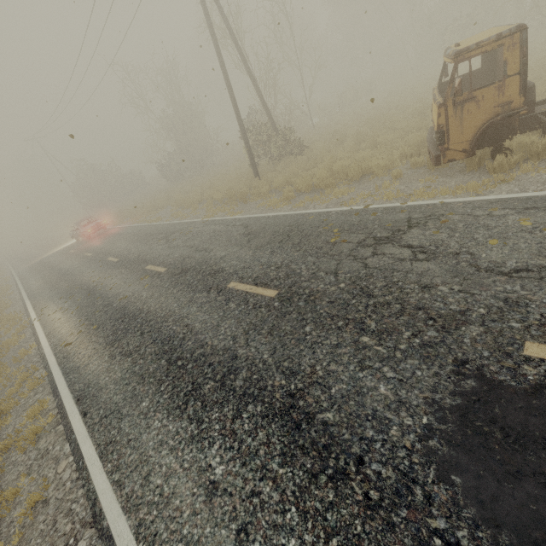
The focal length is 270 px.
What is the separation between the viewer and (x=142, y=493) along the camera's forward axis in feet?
10.4

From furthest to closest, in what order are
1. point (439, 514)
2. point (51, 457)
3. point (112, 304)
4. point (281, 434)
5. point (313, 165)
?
point (313, 165) → point (112, 304) → point (51, 457) → point (281, 434) → point (439, 514)

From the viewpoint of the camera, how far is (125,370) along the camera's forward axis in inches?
205

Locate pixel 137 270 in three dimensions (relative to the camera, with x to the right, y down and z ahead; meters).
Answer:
(-4.84, -0.08, 9.77)

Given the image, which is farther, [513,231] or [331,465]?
[513,231]

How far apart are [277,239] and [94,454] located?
5.57 m

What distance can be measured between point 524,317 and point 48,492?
6581mm

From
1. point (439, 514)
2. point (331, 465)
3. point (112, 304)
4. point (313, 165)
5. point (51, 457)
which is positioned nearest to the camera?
point (439, 514)

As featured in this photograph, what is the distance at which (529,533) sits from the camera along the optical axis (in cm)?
181

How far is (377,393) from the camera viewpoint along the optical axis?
2936 millimetres

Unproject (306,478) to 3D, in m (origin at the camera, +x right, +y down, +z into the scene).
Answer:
(0.32, 1.95, 2.59)

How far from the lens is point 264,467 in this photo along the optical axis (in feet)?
9.24

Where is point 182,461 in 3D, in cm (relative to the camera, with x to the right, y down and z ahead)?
(-109, 225, 326)

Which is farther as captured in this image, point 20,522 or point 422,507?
point 20,522

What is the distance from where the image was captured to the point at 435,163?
677cm

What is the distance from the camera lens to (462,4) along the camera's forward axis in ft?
75.5

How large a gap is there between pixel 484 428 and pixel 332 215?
18.9 feet

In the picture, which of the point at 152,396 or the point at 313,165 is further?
the point at 313,165

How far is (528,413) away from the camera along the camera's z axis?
2.30 meters

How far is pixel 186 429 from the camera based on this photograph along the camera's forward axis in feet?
11.8

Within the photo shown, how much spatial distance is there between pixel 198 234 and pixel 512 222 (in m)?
9.31

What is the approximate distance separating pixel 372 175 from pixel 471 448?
8.12 m
